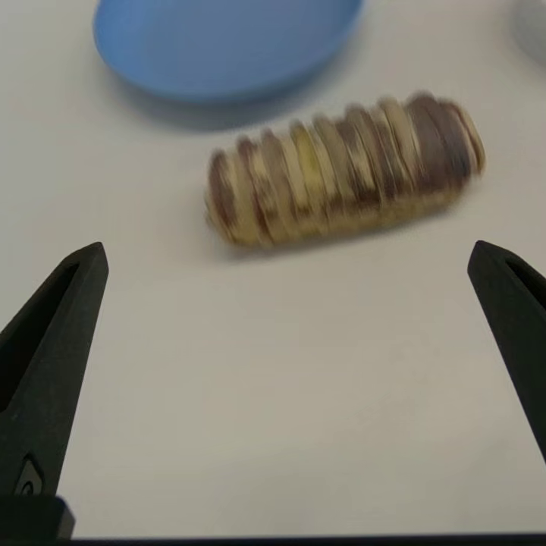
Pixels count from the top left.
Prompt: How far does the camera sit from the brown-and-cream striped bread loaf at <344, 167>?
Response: Roughly 24.9 centimeters.

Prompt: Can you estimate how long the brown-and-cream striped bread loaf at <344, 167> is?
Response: Roughly 14.8 centimeters.

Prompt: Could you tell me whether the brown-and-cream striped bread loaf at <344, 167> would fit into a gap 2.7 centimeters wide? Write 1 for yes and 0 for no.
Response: 0

